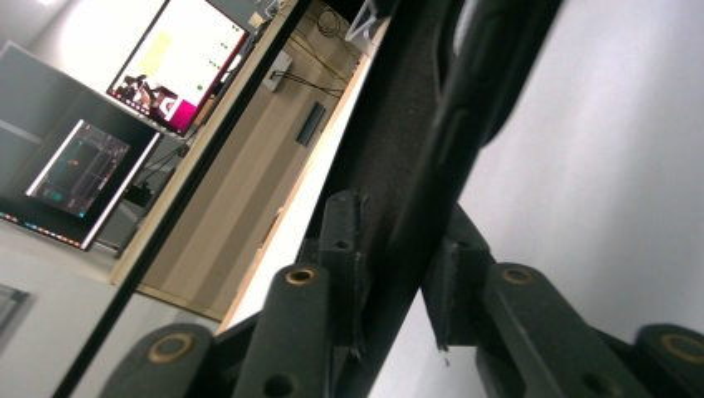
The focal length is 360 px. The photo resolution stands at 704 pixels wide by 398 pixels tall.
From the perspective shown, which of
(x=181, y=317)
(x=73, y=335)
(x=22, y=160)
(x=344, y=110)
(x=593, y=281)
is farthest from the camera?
(x=22, y=160)

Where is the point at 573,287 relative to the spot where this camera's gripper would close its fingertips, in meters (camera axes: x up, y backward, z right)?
(-0.029, -0.033, 0.081)

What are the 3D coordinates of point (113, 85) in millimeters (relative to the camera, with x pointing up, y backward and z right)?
(502, -1574, -1053)

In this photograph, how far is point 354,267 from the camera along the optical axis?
7.7 centimetres

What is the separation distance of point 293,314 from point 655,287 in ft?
0.436

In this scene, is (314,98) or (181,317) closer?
(181,317)

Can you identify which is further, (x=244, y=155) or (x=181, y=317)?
(x=244, y=155)

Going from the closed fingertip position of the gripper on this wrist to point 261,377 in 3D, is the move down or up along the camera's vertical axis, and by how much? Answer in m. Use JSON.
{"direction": "down", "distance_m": 0.016}

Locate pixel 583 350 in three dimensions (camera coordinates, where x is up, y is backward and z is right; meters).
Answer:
(-0.021, -0.050, 0.032)

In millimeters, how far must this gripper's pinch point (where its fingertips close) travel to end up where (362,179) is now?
16

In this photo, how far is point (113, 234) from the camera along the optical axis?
1974mm

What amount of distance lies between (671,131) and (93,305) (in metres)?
1.493

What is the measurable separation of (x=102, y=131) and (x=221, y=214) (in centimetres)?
68.5

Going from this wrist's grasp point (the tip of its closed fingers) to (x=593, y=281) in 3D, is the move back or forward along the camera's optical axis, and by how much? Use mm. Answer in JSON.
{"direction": "forward", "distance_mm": 28}

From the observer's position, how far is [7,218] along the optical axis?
1.405 meters

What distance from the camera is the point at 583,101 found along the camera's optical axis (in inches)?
7.45

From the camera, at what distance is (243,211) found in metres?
1.480

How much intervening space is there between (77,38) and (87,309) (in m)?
1.195

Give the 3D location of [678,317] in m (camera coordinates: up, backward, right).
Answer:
(-0.038, -0.116, 0.106)

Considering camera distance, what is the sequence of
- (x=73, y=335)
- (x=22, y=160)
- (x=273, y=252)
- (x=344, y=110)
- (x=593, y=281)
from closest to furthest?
(x=593, y=281)
(x=273, y=252)
(x=344, y=110)
(x=73, y=335)
(x=22, y=160)

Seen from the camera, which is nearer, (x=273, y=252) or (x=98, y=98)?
(x=273, y=252)

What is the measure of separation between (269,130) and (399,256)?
60.22 inches

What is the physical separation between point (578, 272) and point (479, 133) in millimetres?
116

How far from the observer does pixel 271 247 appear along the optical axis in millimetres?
458

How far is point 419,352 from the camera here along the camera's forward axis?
0.192 meters

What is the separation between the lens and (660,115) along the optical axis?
154 mm

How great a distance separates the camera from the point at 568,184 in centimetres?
17.2
